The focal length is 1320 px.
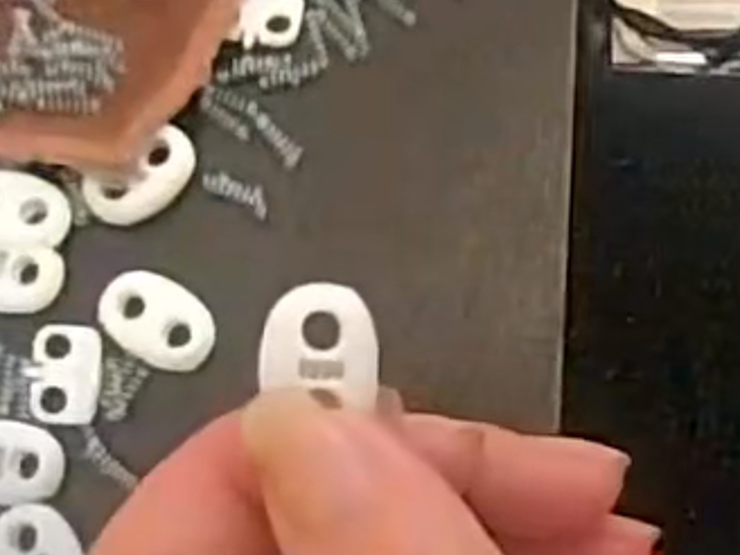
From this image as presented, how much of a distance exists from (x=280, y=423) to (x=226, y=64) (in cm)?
11.3

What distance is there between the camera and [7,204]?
0.254 meters

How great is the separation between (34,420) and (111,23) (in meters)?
0.079

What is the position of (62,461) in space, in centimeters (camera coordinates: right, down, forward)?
(-5.7, 3.4, 24.5)

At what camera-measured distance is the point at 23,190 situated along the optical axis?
10.00 inches

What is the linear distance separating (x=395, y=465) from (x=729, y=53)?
602 mm

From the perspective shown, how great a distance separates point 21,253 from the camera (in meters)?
0.252

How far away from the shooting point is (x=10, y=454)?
0.244 m

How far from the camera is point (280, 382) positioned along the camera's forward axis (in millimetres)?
170

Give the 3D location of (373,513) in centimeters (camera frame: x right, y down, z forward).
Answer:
(0.0, 2.8, 15.7)

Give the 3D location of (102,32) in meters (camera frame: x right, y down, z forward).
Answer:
(-0.052, -0.048, 0.263)

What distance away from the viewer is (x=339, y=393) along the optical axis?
0.171m

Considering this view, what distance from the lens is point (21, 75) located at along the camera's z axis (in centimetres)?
26.1

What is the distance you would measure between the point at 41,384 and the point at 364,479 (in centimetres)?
10.7

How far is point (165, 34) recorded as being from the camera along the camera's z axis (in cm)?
26.1

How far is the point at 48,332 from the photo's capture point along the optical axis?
0.250m

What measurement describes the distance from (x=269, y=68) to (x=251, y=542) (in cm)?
12.1
